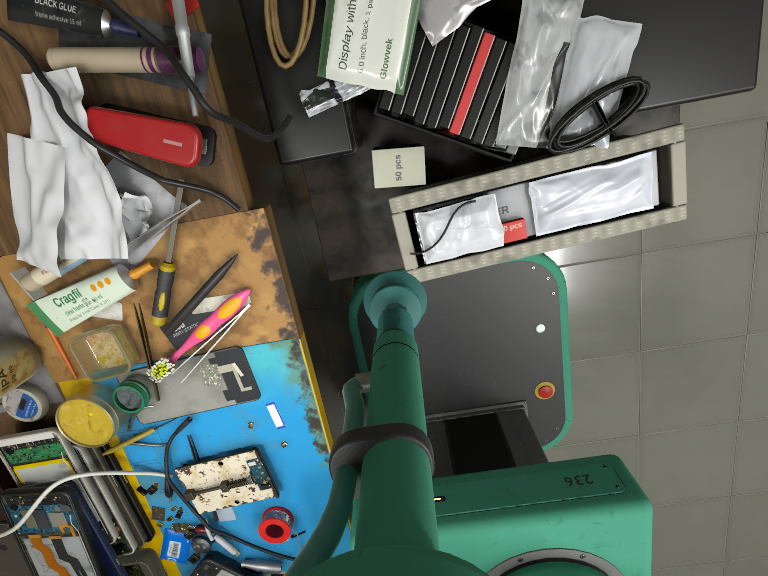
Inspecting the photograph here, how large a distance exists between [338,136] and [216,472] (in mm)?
426

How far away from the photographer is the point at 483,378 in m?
1.060

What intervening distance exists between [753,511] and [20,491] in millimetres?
2024

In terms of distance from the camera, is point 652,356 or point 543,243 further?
point 652,356

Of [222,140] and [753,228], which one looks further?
[753,228]

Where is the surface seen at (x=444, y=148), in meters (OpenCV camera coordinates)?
(0.095, -0.220, 0.705)

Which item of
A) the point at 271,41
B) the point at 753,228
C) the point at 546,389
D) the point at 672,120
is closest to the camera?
the point at 271,41

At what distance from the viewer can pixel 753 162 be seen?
3.735ft

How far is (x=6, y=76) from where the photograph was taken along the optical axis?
1.318 feet

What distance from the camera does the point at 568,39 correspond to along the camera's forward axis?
48.9cm

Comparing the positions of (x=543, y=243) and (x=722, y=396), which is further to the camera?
(x=722, y=396)

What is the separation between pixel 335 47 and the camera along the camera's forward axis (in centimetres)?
48.9

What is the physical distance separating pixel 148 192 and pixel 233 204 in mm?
84

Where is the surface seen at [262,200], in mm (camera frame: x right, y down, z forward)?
(-322, -232, 1183)

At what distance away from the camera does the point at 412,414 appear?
0.413 ft

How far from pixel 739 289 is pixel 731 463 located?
0.617 metres

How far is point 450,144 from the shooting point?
2.306 feet

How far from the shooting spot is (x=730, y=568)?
161.2 cm

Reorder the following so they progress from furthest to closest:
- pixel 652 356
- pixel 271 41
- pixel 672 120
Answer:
pixel 652 356
pixel 672 120
pixel 271 41

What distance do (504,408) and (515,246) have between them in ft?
1.890

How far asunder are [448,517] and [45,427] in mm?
478

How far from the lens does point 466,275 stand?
974 mm

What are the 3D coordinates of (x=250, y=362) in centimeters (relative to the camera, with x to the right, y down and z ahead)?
(-14.8, 8.2, 49.5)
